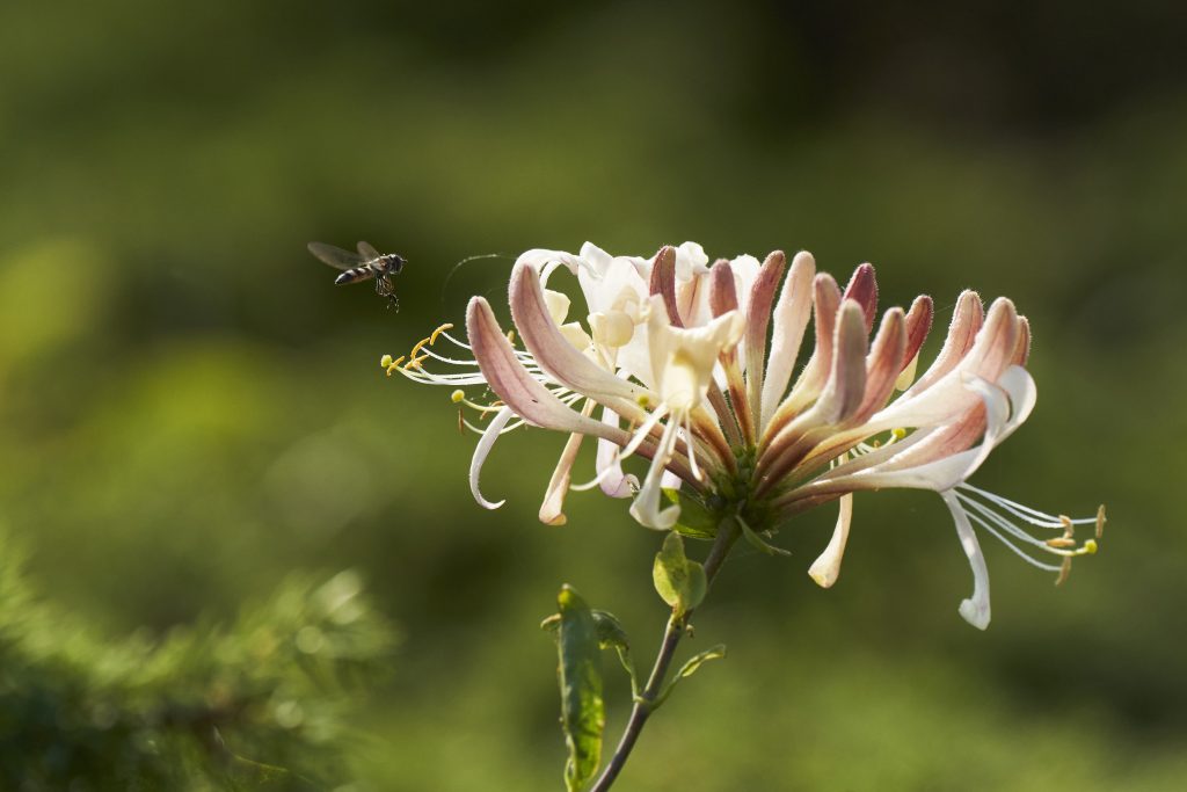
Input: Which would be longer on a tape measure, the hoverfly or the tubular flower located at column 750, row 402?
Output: The tubular flower.
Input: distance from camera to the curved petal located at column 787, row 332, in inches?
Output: Roughly 8.7 inches.
